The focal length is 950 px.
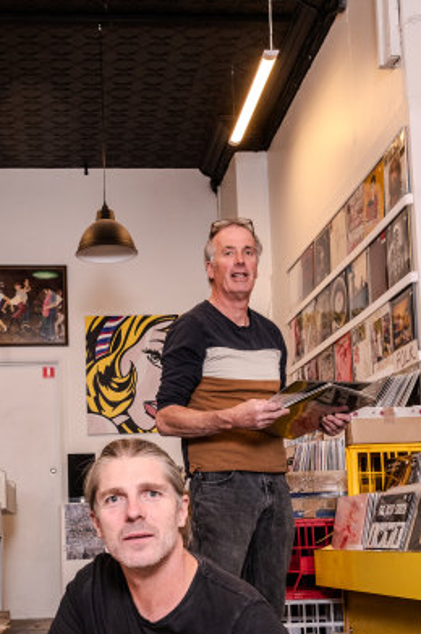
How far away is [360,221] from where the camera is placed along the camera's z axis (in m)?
5.20

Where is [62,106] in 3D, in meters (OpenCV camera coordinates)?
(-1.13, -1.57, 7.49)

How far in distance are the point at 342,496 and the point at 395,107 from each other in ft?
6.07

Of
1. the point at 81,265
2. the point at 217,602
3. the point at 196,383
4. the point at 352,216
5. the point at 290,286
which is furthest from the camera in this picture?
the point at 81,265

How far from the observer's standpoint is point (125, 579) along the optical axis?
1883 mm

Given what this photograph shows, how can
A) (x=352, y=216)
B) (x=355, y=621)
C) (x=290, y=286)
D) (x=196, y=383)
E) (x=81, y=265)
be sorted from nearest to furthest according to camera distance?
(x=196, y=383) < (x=355, y=621) < (x=352, y=216) < (x=290, y=286) < (x=81, y=265)

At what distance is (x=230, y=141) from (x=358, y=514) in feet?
13.6

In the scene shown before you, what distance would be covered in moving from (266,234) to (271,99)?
3.72ft

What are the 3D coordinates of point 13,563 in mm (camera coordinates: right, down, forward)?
(-1652, 2054, 7712)

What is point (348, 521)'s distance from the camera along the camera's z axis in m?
3.83

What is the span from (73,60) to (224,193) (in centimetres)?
216

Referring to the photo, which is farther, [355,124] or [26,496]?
[26,496]

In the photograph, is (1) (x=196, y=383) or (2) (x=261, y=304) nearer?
(1) (x=196, y=383)

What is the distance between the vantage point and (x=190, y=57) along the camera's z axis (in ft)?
22.7

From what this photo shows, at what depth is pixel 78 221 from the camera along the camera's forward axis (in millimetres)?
8489

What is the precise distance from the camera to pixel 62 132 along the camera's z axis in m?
7.90

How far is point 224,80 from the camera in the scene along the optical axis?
23.8ft

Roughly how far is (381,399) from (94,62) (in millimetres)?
3696

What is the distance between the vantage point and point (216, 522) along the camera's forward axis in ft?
8.64

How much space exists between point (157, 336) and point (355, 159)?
11.0ft

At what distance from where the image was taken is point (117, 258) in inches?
275

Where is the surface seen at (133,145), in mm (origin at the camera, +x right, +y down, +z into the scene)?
(-647, -1412, 8234)
